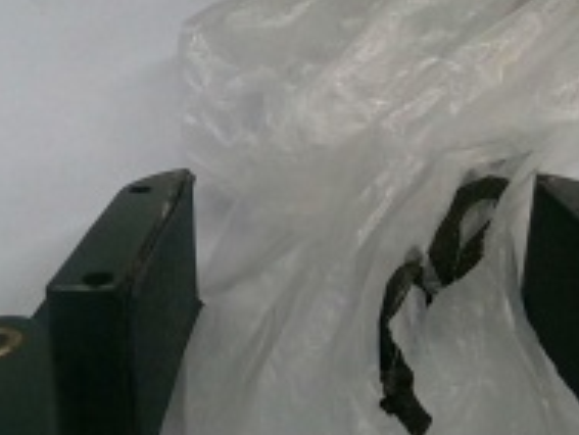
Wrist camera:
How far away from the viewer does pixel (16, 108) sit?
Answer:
12.3 cm
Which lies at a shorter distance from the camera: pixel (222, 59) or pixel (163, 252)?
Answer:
pixel (163, 252)
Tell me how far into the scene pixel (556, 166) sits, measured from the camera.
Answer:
10.2 cm
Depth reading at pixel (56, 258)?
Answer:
11.0 cm
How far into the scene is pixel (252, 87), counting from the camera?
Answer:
10.4 cm
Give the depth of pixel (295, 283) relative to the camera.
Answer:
9.2 cm
